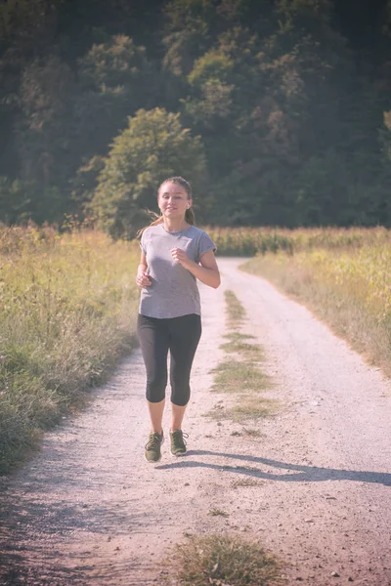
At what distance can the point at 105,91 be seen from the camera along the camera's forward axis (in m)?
69.9

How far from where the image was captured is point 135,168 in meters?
45.9

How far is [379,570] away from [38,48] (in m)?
77.9

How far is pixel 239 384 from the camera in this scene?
333 inches

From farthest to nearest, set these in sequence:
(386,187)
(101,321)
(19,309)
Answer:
(386,187) → (101,321) → (19,309)

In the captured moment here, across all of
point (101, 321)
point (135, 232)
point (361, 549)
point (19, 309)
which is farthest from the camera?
point (135, 232)

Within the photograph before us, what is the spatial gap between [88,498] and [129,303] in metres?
9.07

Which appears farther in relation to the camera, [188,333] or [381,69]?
[381,69]

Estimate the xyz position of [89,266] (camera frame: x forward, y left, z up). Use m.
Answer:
(13.34, 1.80, 0.46)

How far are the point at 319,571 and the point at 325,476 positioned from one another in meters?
1.64

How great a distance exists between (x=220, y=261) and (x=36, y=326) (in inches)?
1366

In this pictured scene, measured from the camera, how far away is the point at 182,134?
47.0 meters

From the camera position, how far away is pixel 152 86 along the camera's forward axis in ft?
243

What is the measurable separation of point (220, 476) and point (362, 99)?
75.5 metres

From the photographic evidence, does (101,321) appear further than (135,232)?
No

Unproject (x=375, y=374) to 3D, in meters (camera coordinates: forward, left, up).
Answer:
(9.31, -2.14, -0.97)

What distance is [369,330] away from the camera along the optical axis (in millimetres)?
11086

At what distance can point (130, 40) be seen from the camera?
73.6 metres

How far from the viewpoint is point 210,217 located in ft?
225

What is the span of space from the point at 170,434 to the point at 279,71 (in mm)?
72152

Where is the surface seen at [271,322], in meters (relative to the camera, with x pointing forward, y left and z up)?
(14.44, -1.39, -0.55)

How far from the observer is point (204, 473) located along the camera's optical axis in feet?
17.6

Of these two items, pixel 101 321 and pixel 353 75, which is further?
pixel 353 75
